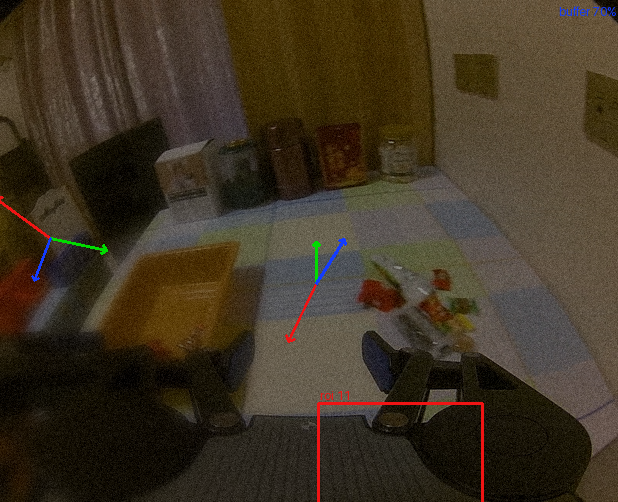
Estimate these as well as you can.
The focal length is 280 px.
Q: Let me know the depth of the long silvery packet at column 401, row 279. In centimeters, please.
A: 40.1
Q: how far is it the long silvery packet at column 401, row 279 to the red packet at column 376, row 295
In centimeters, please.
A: 4.8
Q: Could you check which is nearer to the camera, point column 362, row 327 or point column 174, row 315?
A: point column 362, row 327
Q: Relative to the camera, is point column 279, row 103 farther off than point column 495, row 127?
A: yes
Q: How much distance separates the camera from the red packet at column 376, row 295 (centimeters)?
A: 38.8
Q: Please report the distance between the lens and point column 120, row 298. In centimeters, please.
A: 41.0
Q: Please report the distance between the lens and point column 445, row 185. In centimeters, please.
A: 65.7
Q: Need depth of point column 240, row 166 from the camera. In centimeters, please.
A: 66.2
